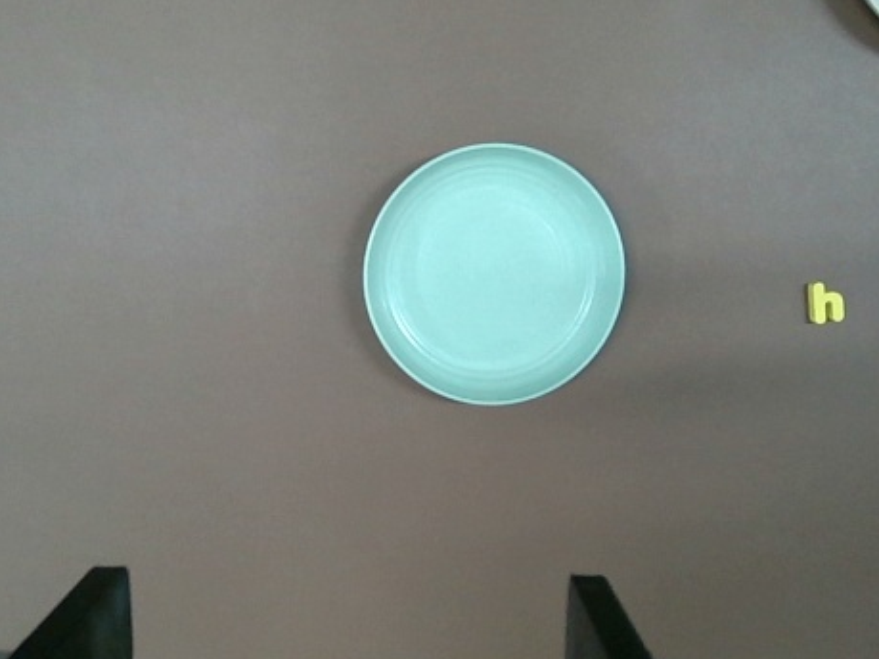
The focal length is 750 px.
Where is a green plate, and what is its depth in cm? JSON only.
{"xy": [495, 255], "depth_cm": 58.4}
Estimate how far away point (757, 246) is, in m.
0.589
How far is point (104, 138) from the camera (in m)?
0.574
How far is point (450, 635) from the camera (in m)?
0.638
